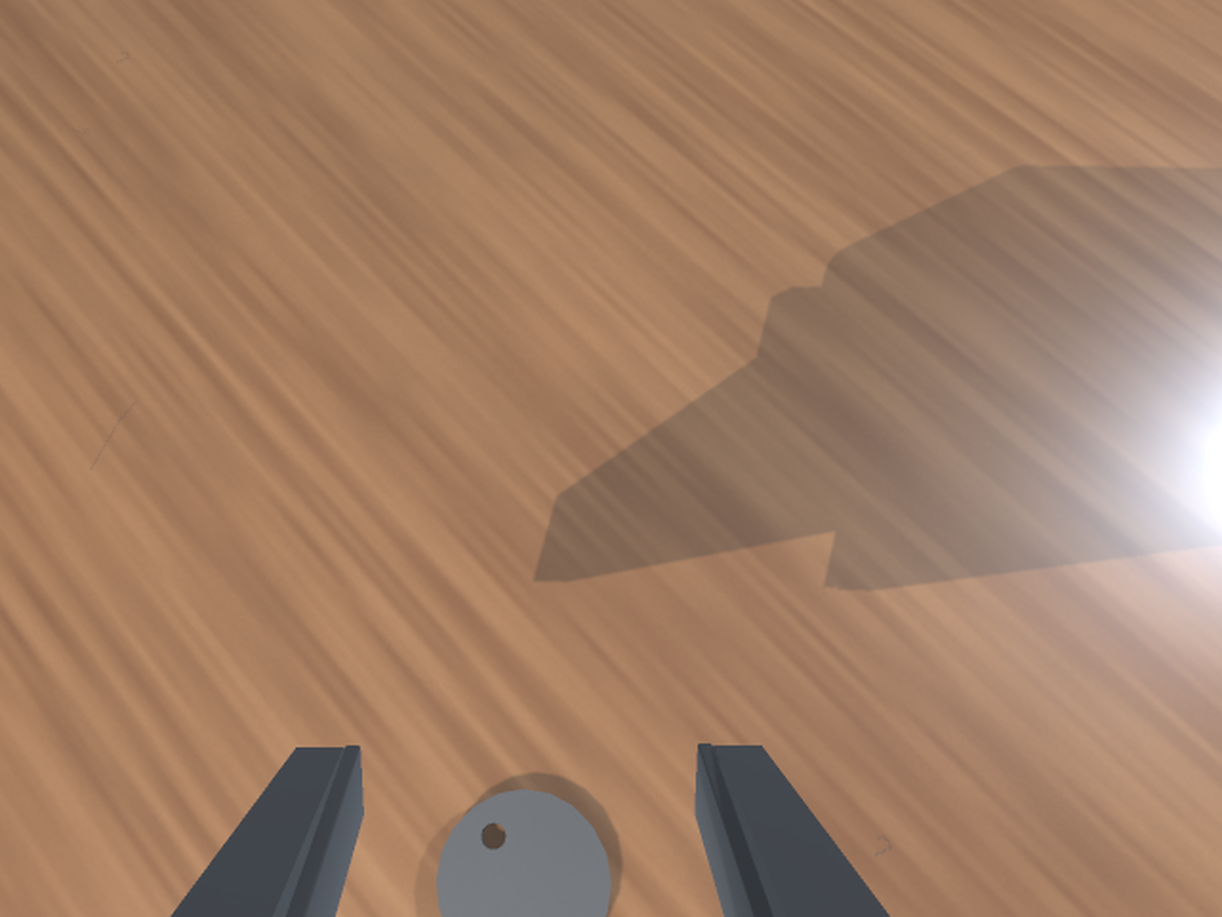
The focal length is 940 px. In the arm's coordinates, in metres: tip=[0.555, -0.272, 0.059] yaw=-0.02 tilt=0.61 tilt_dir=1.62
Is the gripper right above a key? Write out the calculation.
Key: at (527, 889)
Going straight down, the gripper lands at: (541, 788)
Offset right in the picture ~ -0.002 m
Offset up in the picture ~ -0.015 m
Picture right, in the arm's axes = (cos(yaw), sin(yaw)) = (cos(-0.02), sin(-0.02)) = (1.000, -0.020)
Picture up, in the arm's axes = (-sin(yaw), cos(yaw)) = (0.020, 1.000)
Move = offset right * picture right + offset up * picture up = -0.002 * (1.000, -0.020) + (-0.015) * (0.020, 1.000) = (-0.002, -0.015) m
New position = tip + move = (0.555, -0.272) + (-0.002, -0.015) = (0.553, -0.287) m
Length of the move = sqrt((-0.002)**2 + (-0.015)**2) = 0.015 m
Lined up (within 0.02 m)? 0.015 < 0.02, so yes
